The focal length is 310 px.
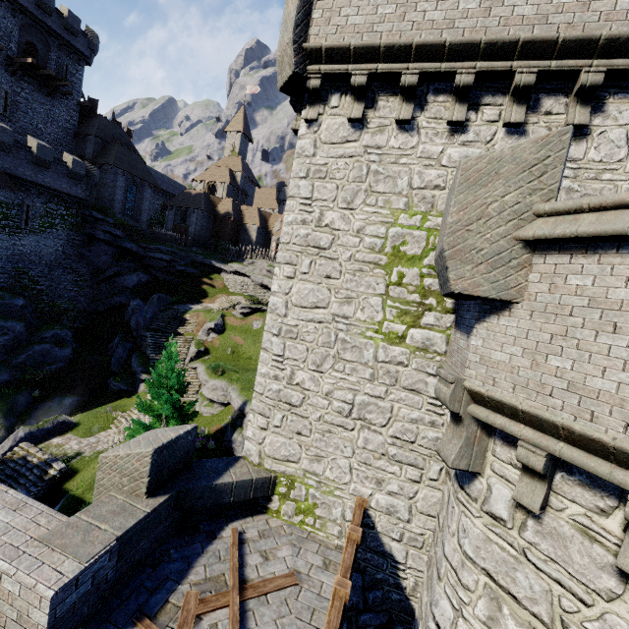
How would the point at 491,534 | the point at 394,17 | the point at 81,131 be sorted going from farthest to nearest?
the point at 81,131, the point at 394,17, the point at 491,534

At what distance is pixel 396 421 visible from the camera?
260 inches

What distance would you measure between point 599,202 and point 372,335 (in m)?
4.11

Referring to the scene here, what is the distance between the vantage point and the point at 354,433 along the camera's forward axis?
6.86 metres

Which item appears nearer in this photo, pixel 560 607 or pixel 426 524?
pixel 560 607

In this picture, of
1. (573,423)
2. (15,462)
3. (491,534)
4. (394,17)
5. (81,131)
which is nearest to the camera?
(573,423)

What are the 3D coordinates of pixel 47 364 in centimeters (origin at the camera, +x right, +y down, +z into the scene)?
(-2289, 426, 2698)

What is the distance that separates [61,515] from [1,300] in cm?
3005

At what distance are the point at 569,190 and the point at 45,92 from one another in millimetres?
46710

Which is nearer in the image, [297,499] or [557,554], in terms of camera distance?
[557,554]

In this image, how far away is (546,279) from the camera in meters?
3.89

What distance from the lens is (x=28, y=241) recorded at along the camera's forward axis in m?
28.8

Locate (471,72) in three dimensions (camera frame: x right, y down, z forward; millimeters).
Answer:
(2874, -4441, 5766)

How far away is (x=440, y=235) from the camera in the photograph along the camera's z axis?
198 inches

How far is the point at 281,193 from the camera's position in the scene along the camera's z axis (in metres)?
64.0

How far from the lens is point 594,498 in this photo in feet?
11.9

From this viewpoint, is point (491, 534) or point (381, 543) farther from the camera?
point (381, 543)

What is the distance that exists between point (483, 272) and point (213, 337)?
30474 mm

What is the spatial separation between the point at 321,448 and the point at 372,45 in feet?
27.6

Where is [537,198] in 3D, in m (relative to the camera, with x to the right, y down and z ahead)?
(2.86, -1.49, 4.04)

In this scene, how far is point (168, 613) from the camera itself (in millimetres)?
4992

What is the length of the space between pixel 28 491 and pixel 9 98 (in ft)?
115

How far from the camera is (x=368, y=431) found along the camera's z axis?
22.2ft
